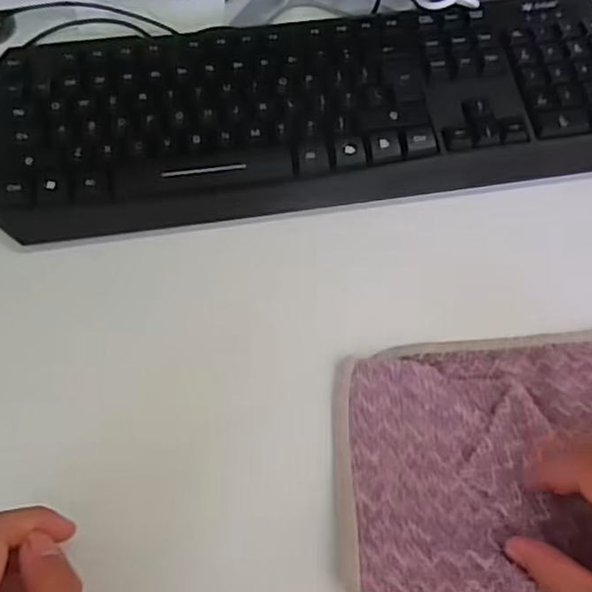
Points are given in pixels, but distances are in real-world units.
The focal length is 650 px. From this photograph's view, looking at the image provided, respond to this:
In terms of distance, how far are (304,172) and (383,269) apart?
8.1 cm

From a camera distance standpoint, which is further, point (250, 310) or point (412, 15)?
point (412, 15)

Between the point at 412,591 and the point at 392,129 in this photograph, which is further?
the point at 392,129

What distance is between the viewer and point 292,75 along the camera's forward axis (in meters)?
0.44

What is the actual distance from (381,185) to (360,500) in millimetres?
197

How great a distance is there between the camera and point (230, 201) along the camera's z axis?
16.51 inches

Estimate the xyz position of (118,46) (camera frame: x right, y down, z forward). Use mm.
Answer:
(-124, -175, 451)

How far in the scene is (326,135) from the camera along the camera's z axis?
42.3cm

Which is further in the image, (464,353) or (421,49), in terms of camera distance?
(421,49)

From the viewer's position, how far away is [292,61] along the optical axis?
17.54 inches

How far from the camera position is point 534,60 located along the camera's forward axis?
1.456 ft

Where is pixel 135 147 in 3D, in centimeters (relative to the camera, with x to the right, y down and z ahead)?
(-10.4, -9.7, 42.2)

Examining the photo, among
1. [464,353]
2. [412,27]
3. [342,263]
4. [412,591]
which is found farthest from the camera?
[412,27]

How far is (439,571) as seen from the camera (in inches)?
12.22

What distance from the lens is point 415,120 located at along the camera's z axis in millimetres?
429

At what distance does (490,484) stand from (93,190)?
0.951 feet

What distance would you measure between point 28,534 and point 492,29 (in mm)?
425

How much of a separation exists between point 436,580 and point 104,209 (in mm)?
287

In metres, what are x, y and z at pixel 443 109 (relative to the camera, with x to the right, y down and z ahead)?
(0.100, -0.126, 0.432)

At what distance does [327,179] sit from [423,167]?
2.51 inches

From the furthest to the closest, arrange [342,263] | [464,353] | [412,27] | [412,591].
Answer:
[412,27]
[342,263]
[464,353]
[412,591]

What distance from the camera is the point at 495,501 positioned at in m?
0.33

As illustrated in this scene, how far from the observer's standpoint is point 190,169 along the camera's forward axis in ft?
1.37
